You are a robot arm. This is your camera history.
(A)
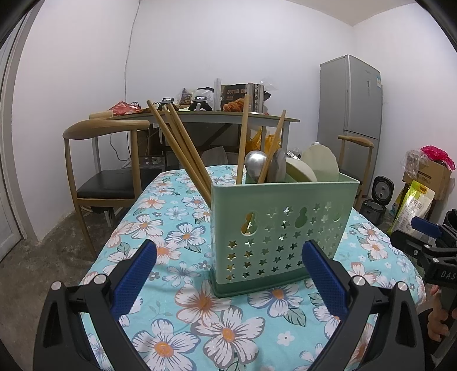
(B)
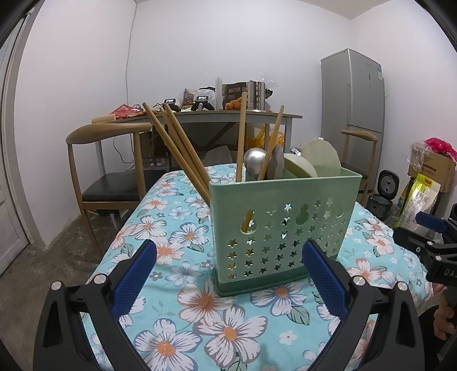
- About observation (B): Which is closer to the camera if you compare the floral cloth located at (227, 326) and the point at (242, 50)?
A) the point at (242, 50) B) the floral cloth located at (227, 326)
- B)
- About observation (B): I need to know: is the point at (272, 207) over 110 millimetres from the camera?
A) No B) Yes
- B)
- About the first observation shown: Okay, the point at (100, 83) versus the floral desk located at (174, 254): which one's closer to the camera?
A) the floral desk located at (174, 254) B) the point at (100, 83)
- A)
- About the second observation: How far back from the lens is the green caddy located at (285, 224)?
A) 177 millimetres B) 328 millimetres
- A)
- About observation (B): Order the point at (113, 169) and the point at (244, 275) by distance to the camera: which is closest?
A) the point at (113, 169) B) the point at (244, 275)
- B)
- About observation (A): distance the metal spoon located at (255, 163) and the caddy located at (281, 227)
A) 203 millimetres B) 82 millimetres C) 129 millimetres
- B)
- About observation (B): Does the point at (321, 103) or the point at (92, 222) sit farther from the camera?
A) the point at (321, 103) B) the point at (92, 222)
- A)
